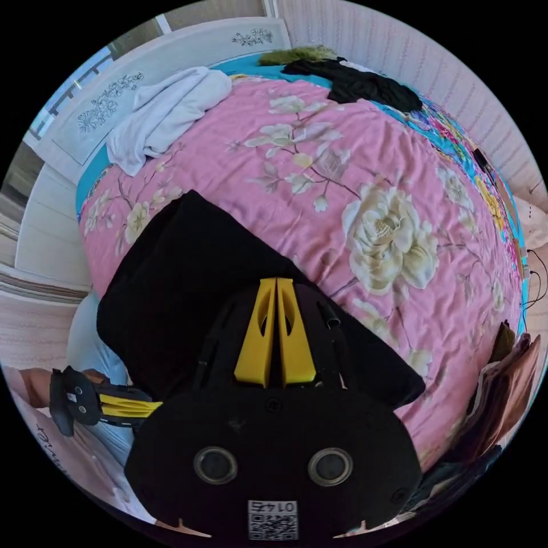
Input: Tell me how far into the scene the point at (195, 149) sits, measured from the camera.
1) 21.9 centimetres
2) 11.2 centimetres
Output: 1
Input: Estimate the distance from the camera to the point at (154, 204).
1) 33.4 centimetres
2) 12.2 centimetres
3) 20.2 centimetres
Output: 3
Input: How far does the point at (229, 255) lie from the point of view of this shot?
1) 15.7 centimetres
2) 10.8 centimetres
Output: 1
